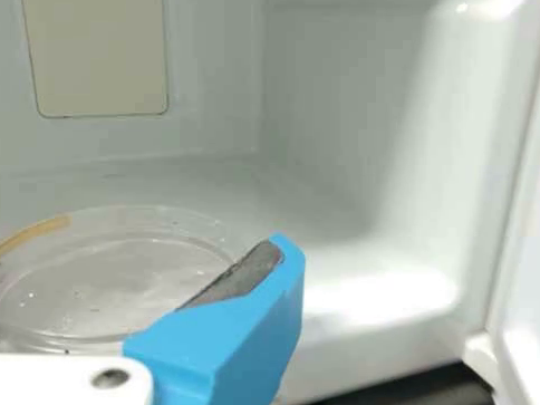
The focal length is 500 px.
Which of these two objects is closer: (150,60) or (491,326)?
(491,326)

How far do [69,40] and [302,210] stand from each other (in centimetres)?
21.5

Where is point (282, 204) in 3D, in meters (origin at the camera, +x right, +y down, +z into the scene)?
(0.009, 0.002, 0.350)

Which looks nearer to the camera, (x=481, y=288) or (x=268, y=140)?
(x=481, y=288)

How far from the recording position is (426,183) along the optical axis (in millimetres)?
255

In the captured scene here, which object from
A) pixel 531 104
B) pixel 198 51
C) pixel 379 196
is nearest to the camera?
pixel 531 104

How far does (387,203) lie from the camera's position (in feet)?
0.95

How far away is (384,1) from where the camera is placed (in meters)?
0.27

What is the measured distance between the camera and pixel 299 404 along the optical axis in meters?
0.23

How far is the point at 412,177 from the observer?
0.27 m

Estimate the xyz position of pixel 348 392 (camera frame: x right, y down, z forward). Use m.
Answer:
(0.037, 0.088, 0.236)

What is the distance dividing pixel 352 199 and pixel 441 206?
8.5 centimetres

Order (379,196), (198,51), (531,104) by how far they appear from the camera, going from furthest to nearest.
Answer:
(198,51), (379,196), (531,104)

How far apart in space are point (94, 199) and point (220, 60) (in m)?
0.15

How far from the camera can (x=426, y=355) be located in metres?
0.25

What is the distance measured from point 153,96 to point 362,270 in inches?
9.18

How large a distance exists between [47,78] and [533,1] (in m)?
0.33

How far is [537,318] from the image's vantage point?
8.19 inches

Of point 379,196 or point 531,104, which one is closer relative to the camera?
point 531,104

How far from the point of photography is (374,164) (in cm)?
29.8

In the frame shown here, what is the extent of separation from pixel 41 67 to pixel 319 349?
11.67 inches

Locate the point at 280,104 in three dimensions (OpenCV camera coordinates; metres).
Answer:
(0.009, -0.080, 0.407)

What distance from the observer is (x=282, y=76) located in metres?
0.40
